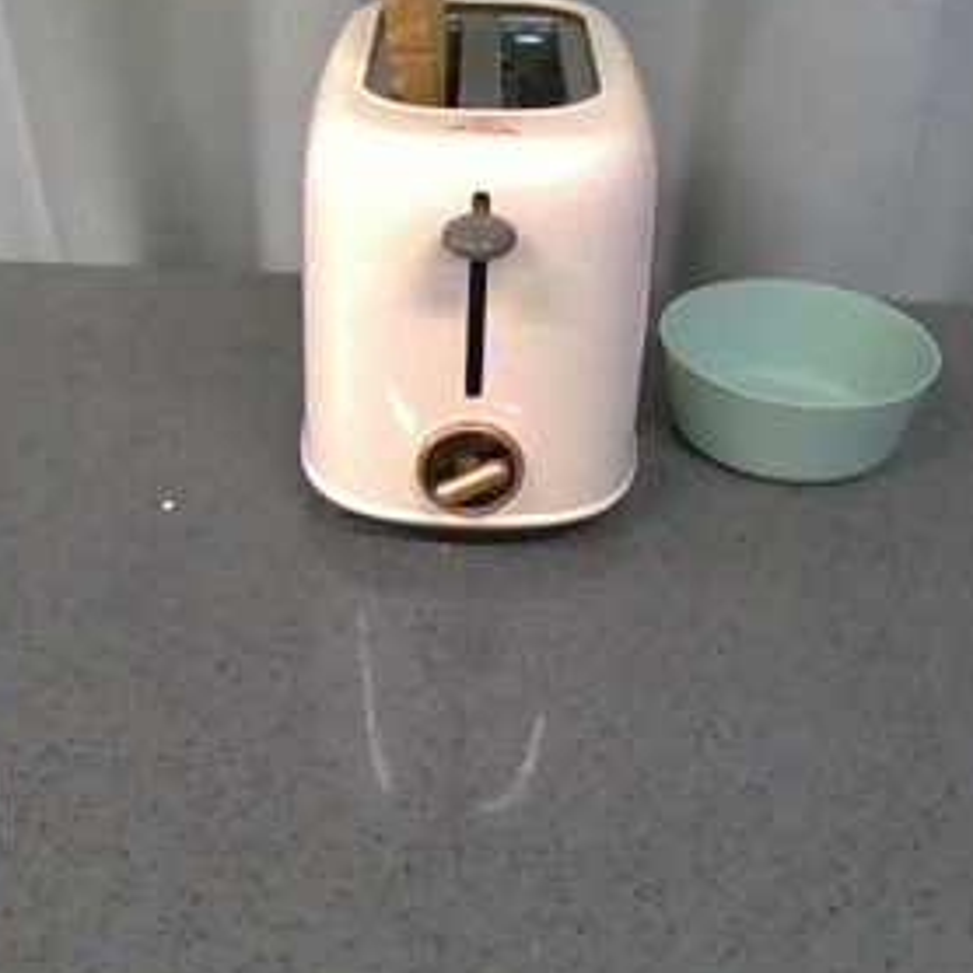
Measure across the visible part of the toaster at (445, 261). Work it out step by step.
Actual span ≈ 12.2 cm
Opposite edges: (304, 260), (647, 264)
Apparent span = √((647 − 304)² + (264 − 260)²) = 343 px
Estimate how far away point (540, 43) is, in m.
0.586
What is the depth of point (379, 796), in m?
0.433
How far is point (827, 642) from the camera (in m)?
0.503
